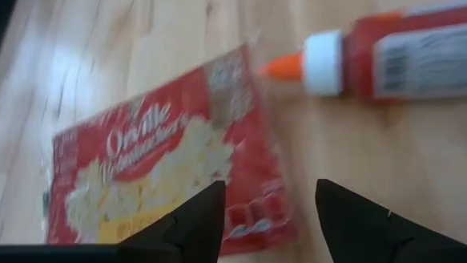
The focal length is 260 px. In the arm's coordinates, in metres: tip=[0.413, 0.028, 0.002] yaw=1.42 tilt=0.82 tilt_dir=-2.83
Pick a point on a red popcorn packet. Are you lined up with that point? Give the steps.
Red popcorn packet: at (180, 139)
Spot straight below the gripper: (274, 191)
Gap right in the image ≈ -0.047 m
Gap up in the image ≈ 0.029 m
Image right, in the arm's axes = (cos(yaw), sin(yaw)) = (cos(1.42), sin(1.42)) = (0.150, 0.989)
Image up, in the arm's axes = (-sin(yaw), cos(yaw)) = (-0.989, 0.150)
Move = gap right * image right + gap up * image up = -0.047 * (0.150, 0.989) + 0.029 * (-0.989, 0.150) = (-0.036, -0.042) m
New position = tip + move = (0.413, 0.028) + (-0.036, -0.042) = (0.377, -0.014) m
Distance to move = sqrt((-0.036)^2 + (-0.042)^2) = 0.055 m
Lined up (within 0.02 m)? 0.055 >= 0.02, so no
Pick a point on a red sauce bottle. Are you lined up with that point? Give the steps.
Red sauce bottle: at (428, 55)
Spot straight below the gripper: (274, 191)
Gap right in the image ≈ 0.063 m
Gap up in the image ≈ 0.039 m
Image right, in the arm's axes = (cos(yaw), sin(yaw)) = (cos(1.42), sin(1.42)) = (0.150, 0.989)
Image up, in the arm's axes = (-sin(yaw), cos(yaw)) = (-0.989, 0.150)
Move = gap right * image right + gap up * image up = 0.063 * (0.150, 0.989) + 0.039 * (-0.989, 0.150) = (-0.029, 0.068) m
New position = tip + move = (0.413, 0.028) + (-0.029, 0.068) = (0.384, 0.096) m
Distance to move = sqrt((-0.029)^2 + 0.068^2) = 0.074 m
Lined up (within 0.02 m)? 0.074 >= 0.02, so no
